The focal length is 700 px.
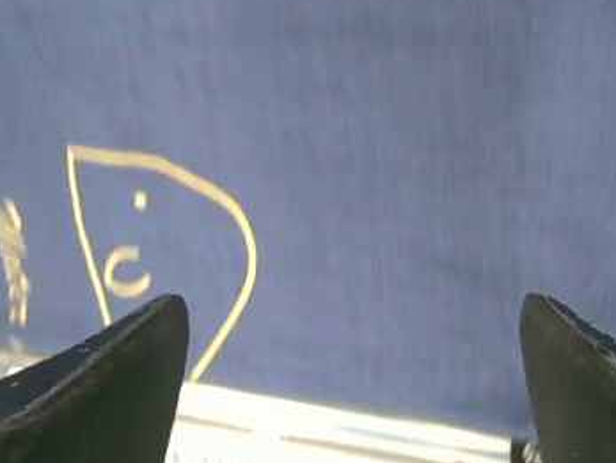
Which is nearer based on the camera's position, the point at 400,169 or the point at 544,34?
the point at 544,34

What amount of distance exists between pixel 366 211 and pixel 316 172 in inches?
1.24

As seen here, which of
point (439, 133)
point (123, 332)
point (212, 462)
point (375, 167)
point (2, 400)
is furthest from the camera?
point (212, 462)

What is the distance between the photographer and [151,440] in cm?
12.7

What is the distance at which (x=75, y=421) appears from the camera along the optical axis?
0.094 metres

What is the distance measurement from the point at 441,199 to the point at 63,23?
21.1 cm

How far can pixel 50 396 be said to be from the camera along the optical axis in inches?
3.63

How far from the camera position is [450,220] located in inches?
13.03

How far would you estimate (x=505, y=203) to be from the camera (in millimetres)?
316

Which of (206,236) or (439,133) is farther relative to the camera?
(206,236)

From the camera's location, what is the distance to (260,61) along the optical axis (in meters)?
0.331

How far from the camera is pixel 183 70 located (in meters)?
0.348

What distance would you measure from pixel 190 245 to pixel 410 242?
0.128 m

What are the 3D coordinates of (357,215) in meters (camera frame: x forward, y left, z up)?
(0.349, -0.025, 0.008)

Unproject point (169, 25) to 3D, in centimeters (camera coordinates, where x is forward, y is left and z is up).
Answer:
(33.9, 6.6, 10.0)

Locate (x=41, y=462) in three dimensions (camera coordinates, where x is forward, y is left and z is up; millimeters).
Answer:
(84, 31, -27)

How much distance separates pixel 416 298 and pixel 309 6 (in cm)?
15.5

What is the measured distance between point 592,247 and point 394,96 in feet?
0.374

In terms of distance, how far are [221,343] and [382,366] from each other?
100 millimetres

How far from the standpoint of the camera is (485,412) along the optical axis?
1.226ft

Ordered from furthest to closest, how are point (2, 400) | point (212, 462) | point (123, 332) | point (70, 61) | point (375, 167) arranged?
1. point (212, 462)
2. point (70, 61)
3. point (375, 167)
4. point (123, 332)
5. point (2, 400)

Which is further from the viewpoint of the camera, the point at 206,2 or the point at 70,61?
the point at 70,61

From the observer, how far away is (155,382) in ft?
0.421
